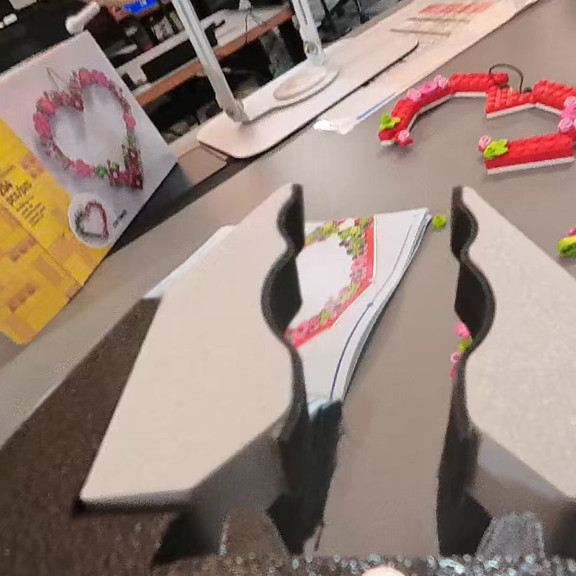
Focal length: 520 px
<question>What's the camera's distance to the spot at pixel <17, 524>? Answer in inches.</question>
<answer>It's roughly 2.7 in from the lens.</answer>
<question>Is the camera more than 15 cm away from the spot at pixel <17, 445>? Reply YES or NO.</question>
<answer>NO.</answer>
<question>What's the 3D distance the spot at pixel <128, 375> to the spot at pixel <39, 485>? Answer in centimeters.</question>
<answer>Just about 1.8 cm.</answer>
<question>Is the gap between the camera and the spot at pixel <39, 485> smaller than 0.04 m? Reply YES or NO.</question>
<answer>NO.</answer>
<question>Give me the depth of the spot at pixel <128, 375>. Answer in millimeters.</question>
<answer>About 85 mm from the camera.</answer>
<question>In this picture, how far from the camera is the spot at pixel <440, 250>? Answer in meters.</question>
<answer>That's 0.258 m.</answer>
